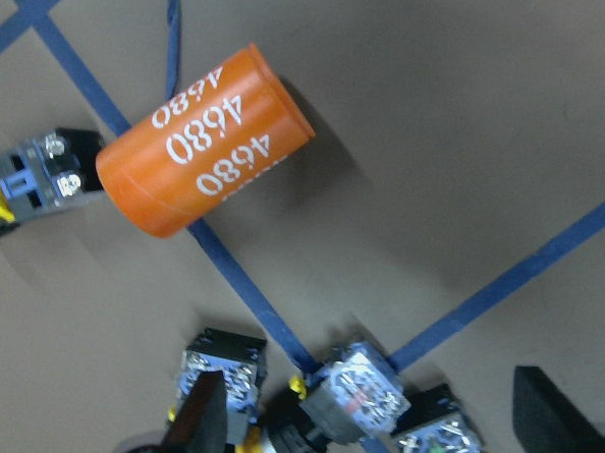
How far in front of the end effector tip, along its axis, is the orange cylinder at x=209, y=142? 0.031 m
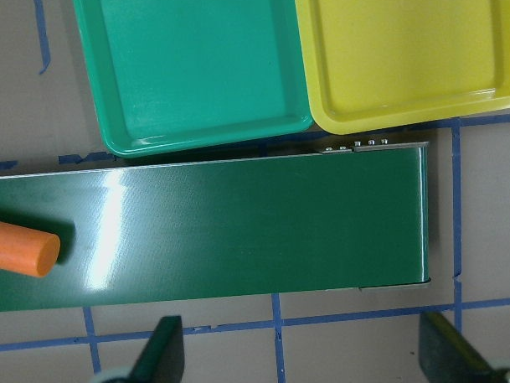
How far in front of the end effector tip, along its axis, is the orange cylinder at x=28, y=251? 0.232 m
